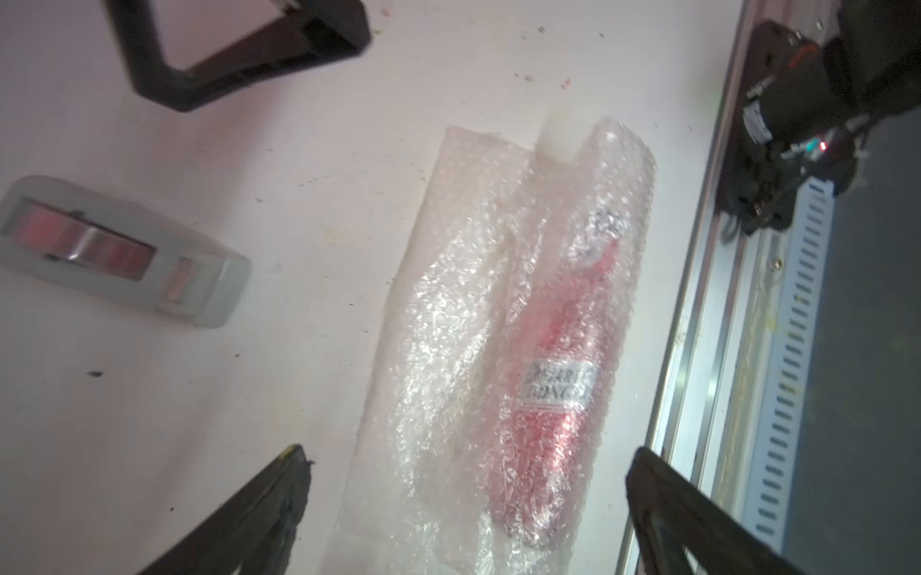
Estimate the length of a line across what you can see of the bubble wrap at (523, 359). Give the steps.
Physical size ≈ 16.2 cm
Opposite edges: (383, 325), (612, 381)
Size in the image = √((612 - 383)² + (381 - 325)²) = 236 px
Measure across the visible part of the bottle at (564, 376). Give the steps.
Physical size ≈ 6.4 cm
Opposite edges: (507, 363), (606, 387)
Size in the image = √((606 - 507)² + (387 - 363)²) = 102 px
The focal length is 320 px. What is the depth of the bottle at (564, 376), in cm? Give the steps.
Distance from the camera = focal length · physical size / size in the image = 320 · 6.4 / 102 = 20.1 cm
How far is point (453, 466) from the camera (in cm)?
23.6
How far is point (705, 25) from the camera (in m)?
0.319
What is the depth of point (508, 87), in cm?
28.1
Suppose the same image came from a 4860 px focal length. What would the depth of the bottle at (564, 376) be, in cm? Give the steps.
Distance from the camera = focal length · physical size / size in the image = 4860 · 6.4 / 102 = 304.9 cm
